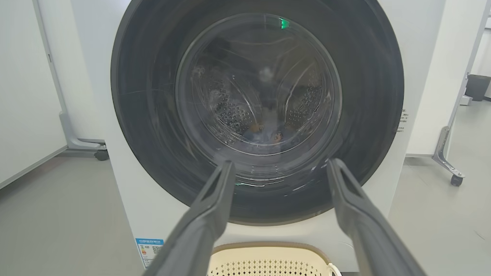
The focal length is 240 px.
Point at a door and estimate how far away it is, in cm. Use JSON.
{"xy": [256, 99], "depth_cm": 43.0}
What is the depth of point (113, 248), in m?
0.55
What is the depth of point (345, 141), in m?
0.40
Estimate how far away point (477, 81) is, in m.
2.36
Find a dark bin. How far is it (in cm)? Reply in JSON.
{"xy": [477, 86], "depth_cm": 236.8}
